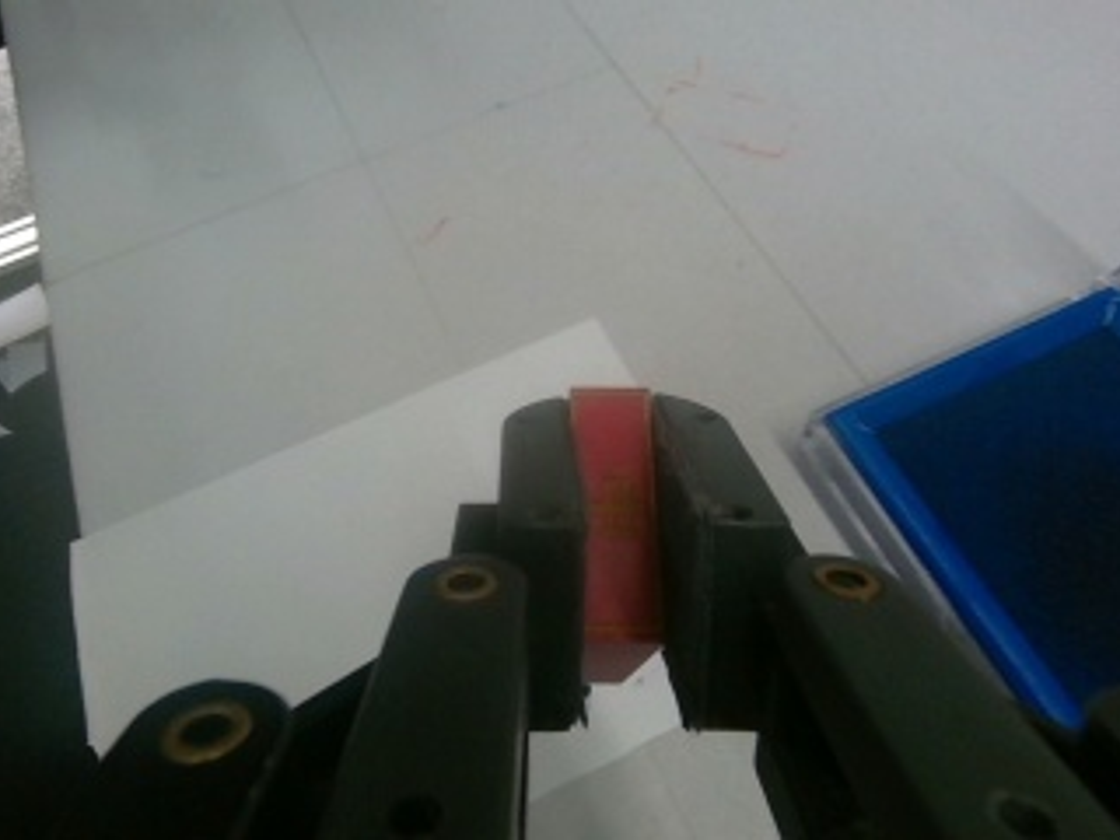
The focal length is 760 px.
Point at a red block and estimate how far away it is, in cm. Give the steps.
Location: (610, 411)
Opposite edges: (610, 391), (625, 678)
Apparent span = √((625 - 610)² + (678 - 391)²) = 287 px
Real span ≈ 3.9 cm
Depth = focal length · real span / apparent span = 760 · 3.9 / 287 = 10.3 cm
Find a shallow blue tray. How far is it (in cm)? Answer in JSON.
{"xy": [1069, 467], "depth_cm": 16.4}
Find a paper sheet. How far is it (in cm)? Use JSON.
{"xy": [236, 586], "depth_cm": 18.5}
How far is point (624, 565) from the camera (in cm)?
9.1
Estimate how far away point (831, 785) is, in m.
0.06
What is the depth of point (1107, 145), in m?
0.23
